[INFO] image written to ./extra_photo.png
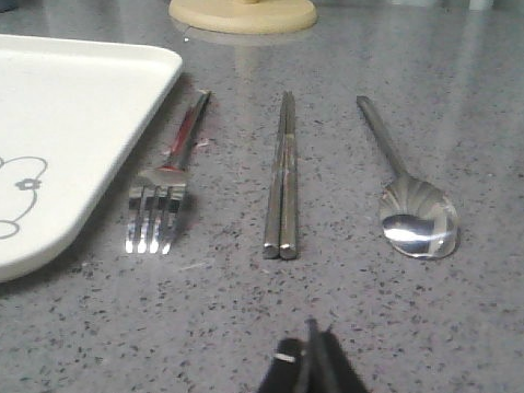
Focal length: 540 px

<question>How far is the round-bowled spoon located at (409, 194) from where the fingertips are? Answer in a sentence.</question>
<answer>The Euclidean distance from the gripper fingertips to the round-bowled spoon located at (409, 194) is 16.1 centimetres.</answer>
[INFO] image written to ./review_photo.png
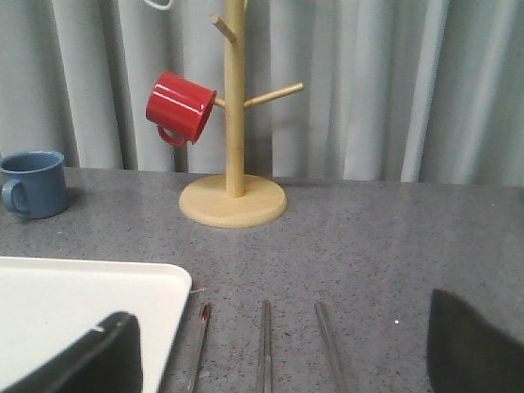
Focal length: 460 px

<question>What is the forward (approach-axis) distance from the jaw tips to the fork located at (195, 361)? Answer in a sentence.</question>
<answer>Looking down the gripper's axis, the fingertips are behind the fork located at (195, 361) by 22.0 centimetres.</answer>
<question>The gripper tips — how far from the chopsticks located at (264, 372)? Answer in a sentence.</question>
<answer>The chopsticks located at (264, 372) sit 28.1 centimetres from the gripper's fingertips.</answer>
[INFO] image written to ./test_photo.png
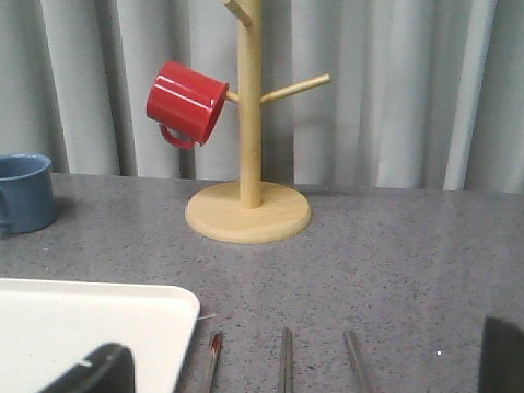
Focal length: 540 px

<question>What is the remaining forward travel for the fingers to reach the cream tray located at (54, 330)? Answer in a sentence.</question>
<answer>Along where the gripper points, the separation between its tips and the cream tray located at (54, 330) is 28.7 centimetres.</answer>
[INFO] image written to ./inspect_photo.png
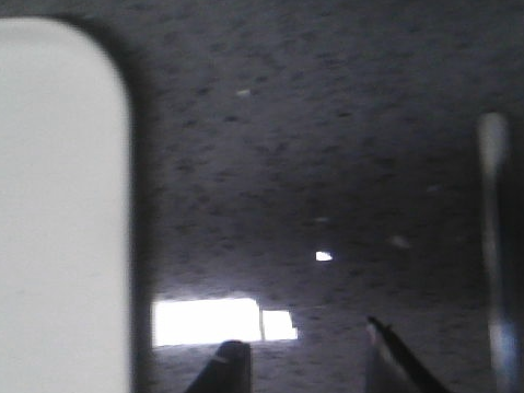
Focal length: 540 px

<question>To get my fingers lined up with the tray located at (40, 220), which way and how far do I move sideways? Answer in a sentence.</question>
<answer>For the fingers to line up with the tray located at (40, 220), the hand should shift 10.0 centimetres to the left.</answer>
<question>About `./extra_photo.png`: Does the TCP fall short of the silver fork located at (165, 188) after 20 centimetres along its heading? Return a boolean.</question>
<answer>false</answer>
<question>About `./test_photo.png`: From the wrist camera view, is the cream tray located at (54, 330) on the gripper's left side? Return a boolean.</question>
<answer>true</answer>
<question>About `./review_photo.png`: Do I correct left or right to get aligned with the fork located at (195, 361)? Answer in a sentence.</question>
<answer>The fork located at (195, 361) is positioned to the gripper's left.</answer>
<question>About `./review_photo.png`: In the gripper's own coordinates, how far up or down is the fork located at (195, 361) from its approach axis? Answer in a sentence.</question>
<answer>In the eye-in-hand camera, the up/down gap between the gripper's aim and the fork located at (195, 361) is 17.9 centimetres down.</answer>
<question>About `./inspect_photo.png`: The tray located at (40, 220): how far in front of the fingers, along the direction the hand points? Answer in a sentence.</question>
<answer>The fingertips would draw level with the tray located at (40, 220) after a forward move of 9.1 centimetres.</answer>
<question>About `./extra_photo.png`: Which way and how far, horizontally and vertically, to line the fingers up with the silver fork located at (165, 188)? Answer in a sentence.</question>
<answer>Centering the claw on the silver fork located at (165, 188) means moving it 6.5 centimetres to the left and 0.3 centimetres up.</answer>
